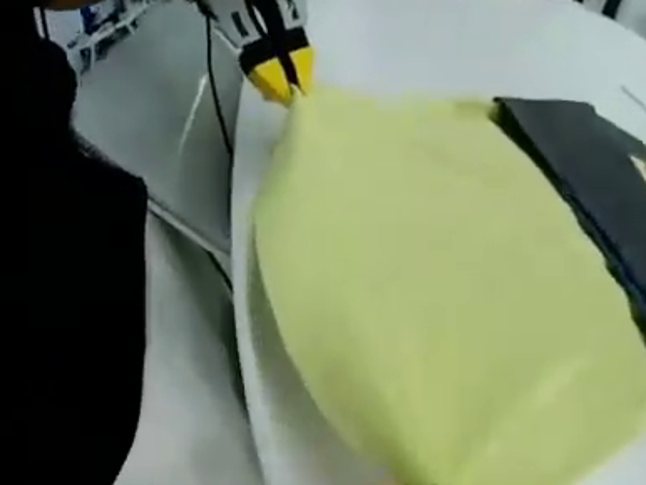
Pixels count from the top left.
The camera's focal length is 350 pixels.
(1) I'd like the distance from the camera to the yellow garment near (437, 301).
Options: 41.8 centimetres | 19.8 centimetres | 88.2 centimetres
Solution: 19.8 centimetres
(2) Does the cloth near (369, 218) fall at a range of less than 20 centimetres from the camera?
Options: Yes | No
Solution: No
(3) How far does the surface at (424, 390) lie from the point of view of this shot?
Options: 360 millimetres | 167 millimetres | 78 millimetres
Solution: 167 millimetres
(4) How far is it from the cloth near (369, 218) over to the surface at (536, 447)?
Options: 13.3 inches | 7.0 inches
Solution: 7.0 inches
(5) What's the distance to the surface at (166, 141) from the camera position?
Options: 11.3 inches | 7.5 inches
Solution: 11.3 inches
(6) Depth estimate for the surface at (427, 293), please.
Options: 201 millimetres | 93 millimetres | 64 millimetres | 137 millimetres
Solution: 201 millimetres
